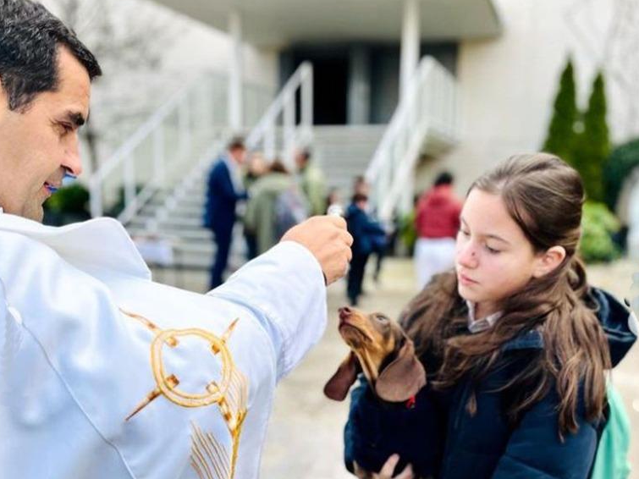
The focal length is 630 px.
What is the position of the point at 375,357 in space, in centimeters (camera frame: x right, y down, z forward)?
(12, 26, 140)

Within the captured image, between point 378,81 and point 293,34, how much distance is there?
2405 millimetres

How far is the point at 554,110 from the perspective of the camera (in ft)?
43.6

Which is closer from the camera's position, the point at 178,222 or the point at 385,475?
the point at 385,475

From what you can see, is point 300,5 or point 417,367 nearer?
point 417,367

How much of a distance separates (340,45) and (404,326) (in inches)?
566

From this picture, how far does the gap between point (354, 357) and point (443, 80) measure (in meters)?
13.0

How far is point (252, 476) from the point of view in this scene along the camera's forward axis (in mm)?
896

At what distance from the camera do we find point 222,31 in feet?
48.3

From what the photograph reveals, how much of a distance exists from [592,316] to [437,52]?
14.7m

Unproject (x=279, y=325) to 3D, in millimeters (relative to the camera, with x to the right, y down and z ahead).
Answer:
(-55, 119, 874)

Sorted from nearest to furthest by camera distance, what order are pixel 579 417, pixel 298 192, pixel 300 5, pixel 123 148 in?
pixel 579 417 → pixel 298 192 → pixel 123 148 → pixel 300 5

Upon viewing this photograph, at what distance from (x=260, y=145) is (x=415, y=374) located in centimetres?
1170

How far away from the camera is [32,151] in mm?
853

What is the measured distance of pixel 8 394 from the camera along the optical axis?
0.70 m

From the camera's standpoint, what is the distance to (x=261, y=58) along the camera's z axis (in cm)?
1599

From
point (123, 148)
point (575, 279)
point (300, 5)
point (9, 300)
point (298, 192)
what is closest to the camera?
point (9, 300)

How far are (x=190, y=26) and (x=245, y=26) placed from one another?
2.71m

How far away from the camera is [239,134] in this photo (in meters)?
12.2

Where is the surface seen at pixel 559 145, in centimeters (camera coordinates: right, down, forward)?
(503, -197, 1318)

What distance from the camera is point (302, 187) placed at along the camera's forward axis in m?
8.11

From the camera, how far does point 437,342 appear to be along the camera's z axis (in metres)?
1.55
